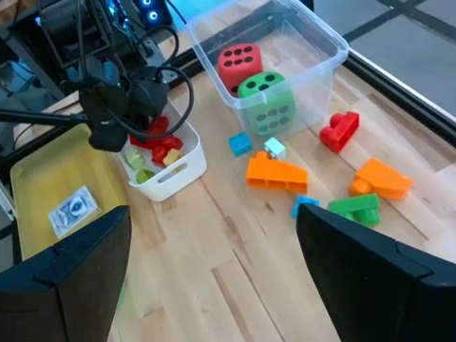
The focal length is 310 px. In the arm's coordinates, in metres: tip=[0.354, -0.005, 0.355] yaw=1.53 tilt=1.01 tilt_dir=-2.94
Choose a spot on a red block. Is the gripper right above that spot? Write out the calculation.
Red block: at (335, 134)
Where the gripper would land: (302, 335)
Offset right in the picture ≈ 0.107 m
Offset up in the picture ≈ 0.276 m
Picture right, in the arm's axes = (cos(yaw), sin(yaw)) = (cos(1.53), sin(1.53)) = (0.041, 0.999)
Picture up, in the arm's axes = (-sin(yaw), cos(yaw)) = (-0.999, 0.041)
Move = offset right × picture right + offset up × picture up = 0.107 × (0.041, 0.999) + 0.276 × (-0.999, 0.041) = (-0.271, 0.118) m
New position = tip + move = (0.354, -0.005) + (-0.271, 0.118) = (0.083, 0.113) m
Length of the move = √((-0.271)² + 0.118²) = 0.296 m
Lined up (within 0.02 m)? 0.296 ≥ 0.02, so no
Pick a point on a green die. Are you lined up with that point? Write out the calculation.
Green die: at (270, 117)
Where the gripper would land: (302, 335)
Offset right in the picture ≈ 0.015 m (measured parallel to the ground, though from here the point appears left of the landing spot)
Offset up in the picture ≈ 0.285 m
Picture right, in the arm's axes = (cos(yaw), sin(yaw)) = (cos(1.53), sin(1.53)) = (0.041, 0.999)
Picture up, in the arm's axes = (-sin(yaw), cos(yaw)) = (-0.999, 0.041)
Move = offset right × picture right + offset up × picture up = 0.015 × (0.041, 0.999) + 0.285 × (-0.999, 0.041) = (-0.284, 0.027) m
New position = tip + move = (0.354, -0.005) + (-0.284, 0.027) = (0.070, 0.022) m
Length of the move = √((-0.284)² + 0.027²) = 0.285 m
Lined up (within 0.02 m)? 0.285 ≥ 0.02, so no
